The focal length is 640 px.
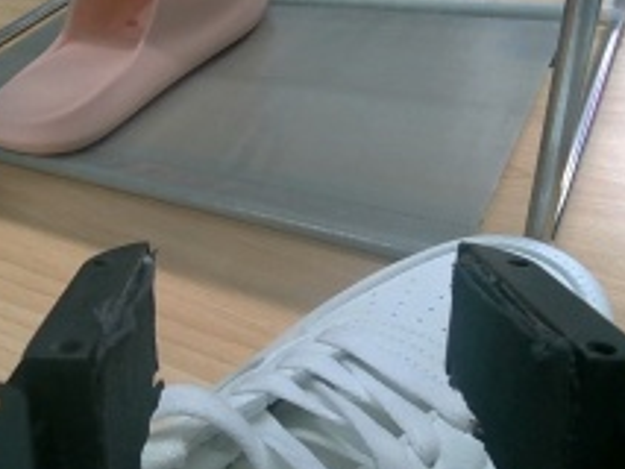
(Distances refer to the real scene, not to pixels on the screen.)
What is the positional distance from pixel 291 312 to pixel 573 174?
156mm

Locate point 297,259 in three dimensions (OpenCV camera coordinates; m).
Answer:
(-0.008, 0.012, 0.303)

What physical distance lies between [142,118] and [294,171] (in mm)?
126

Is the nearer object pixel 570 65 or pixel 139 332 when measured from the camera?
pixel 139 332

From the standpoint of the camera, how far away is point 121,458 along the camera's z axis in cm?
7.7

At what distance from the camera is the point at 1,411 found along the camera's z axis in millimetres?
64

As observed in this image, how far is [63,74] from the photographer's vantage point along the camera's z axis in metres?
0.405

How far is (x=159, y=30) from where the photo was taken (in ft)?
1.353

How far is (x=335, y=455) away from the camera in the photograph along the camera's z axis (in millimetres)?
151

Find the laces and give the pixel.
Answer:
(289, 447)

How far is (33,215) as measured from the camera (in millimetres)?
348

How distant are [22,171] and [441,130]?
254 millimetres

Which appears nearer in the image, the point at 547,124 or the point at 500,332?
the point at 500,332

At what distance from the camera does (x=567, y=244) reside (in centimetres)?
29.4

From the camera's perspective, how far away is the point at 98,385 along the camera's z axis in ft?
0.230

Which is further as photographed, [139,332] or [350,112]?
[350,112]

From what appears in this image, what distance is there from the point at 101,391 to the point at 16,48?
542 mm

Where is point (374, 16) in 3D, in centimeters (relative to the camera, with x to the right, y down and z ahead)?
(4.4, -16.2, 48.4)
